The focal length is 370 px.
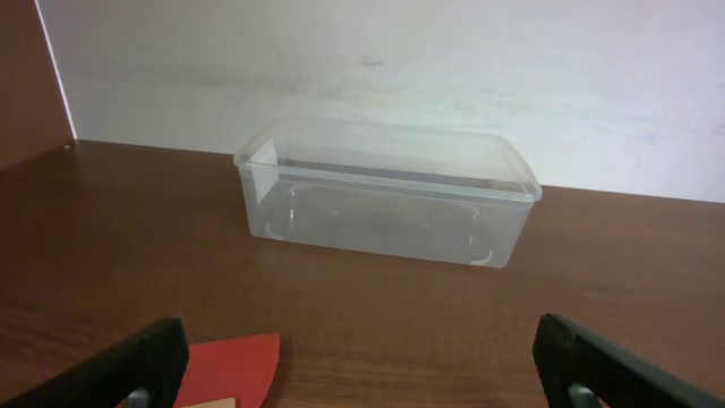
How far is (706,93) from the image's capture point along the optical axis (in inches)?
21.12

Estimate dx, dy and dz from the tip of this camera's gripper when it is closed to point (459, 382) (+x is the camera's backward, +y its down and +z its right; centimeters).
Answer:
(-18.8, 10.4, 7.5)

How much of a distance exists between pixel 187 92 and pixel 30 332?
0.428 metres

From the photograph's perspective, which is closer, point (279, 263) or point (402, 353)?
point (402, 353)

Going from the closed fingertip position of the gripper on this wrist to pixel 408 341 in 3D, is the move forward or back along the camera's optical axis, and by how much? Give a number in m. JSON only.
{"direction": "forward", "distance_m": 0.219}

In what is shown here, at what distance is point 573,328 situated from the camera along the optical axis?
82 mm

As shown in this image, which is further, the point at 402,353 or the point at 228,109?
the point at 228,109

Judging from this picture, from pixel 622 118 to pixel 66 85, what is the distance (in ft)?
3.002

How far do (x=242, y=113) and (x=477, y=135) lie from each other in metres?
0.390

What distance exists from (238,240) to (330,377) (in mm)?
210

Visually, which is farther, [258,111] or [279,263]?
[258,111]

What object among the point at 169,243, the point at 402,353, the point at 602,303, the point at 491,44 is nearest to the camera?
the point at 402,353

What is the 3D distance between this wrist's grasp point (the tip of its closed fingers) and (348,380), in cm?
20.9

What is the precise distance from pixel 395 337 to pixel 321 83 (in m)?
0.416

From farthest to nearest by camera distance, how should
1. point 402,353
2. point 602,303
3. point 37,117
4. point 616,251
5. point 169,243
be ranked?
point 37,117
point 616,251
point 169,243
point 602,303
point 402,353

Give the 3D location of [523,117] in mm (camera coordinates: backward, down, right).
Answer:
(-578, -138, 252)

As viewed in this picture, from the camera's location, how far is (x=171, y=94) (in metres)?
0.613

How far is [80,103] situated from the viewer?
0.636m

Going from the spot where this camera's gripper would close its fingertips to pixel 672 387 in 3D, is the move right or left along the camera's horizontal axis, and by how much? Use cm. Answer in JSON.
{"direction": "right", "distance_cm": 5.1}

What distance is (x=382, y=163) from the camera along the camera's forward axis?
63.5 centimetres

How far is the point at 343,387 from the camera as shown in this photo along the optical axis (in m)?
0.273

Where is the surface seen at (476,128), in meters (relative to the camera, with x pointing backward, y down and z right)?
(-0.593, -0.123, 0.181)

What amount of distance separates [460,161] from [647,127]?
28.7 centimetres

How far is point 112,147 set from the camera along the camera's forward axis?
642mm

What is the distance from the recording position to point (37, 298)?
1.075ft

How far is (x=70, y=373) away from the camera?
65 mm

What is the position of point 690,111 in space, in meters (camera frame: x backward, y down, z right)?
(-0.550, -0.141, 0.493)
